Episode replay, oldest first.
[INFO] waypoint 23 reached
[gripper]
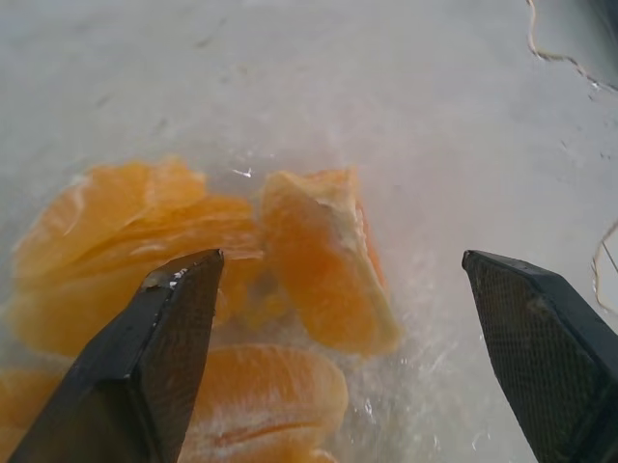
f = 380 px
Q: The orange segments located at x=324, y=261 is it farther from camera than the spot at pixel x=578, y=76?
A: Nope
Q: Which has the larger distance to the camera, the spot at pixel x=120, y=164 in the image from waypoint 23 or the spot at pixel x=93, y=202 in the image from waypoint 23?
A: The spot at pixel x=120, y=164 in the image from waypoint 23
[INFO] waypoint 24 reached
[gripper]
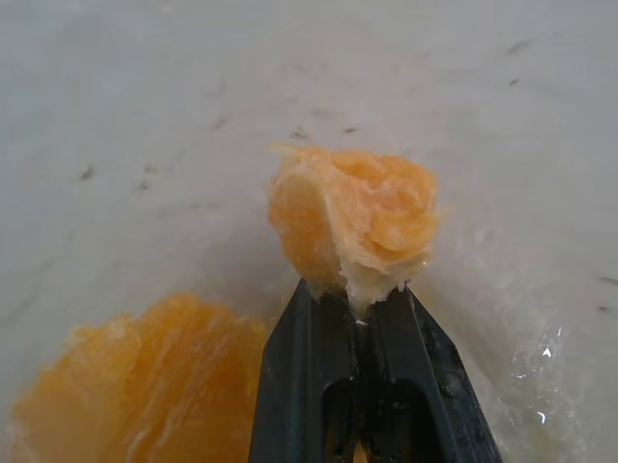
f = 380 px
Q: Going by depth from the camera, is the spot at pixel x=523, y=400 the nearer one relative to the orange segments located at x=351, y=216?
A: Nope
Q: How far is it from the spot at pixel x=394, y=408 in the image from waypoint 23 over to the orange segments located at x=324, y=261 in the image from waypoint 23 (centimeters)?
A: Around 5.5 cm
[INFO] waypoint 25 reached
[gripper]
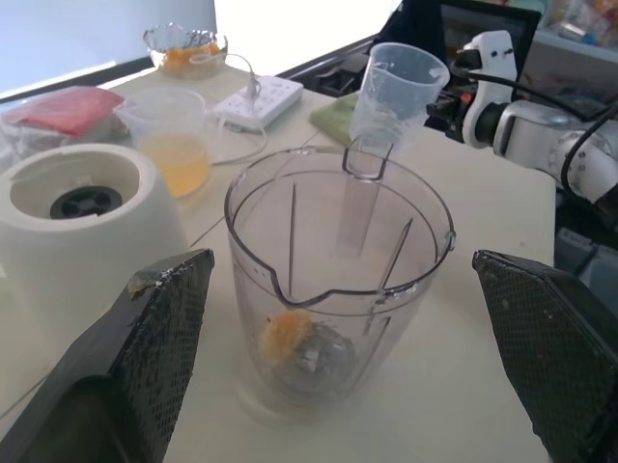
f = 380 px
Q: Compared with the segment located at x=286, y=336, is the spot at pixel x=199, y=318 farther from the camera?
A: Nope
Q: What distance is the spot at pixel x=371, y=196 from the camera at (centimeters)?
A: Around 27.2 cm
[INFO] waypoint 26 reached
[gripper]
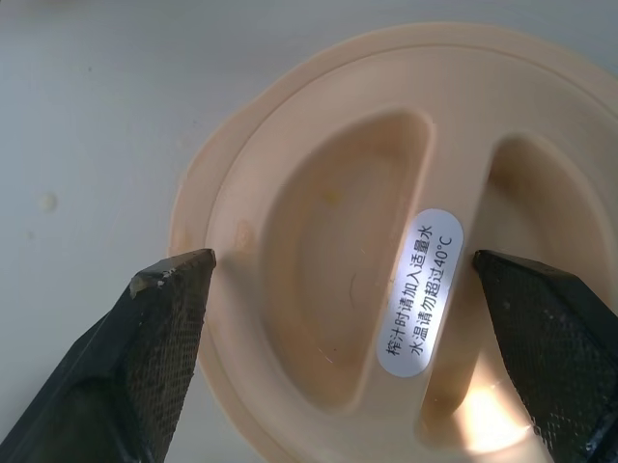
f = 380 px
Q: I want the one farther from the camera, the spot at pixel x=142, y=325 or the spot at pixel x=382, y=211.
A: The spot at pixel x=382, y=211
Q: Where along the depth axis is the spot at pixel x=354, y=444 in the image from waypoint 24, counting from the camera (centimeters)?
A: Around 6.7 cm
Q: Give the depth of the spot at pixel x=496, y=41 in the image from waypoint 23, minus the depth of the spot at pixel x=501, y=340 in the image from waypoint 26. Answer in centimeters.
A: 13.3 cm
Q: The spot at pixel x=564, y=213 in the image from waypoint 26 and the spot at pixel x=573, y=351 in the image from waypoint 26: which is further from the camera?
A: The spot at pixel x=564, y=213 in the image from waypoint 26
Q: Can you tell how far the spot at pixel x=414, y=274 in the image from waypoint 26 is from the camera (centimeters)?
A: Around 9.0 cm
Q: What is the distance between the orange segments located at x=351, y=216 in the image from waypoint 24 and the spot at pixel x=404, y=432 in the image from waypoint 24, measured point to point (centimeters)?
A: Around 3.9 cm
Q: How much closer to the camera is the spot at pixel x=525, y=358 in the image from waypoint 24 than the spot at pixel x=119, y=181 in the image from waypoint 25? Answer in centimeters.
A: 18.4 cm
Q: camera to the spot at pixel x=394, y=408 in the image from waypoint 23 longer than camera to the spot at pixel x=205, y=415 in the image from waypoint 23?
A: Yep
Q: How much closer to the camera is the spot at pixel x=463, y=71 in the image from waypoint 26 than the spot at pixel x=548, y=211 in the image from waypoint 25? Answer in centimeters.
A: 43.6 cm
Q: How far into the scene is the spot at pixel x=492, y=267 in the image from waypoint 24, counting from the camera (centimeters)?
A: Around 11.6 cm
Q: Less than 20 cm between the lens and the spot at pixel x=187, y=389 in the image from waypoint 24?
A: Yep
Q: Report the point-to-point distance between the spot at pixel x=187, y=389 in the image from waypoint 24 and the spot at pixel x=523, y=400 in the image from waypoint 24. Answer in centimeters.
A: Around 8.4 cm
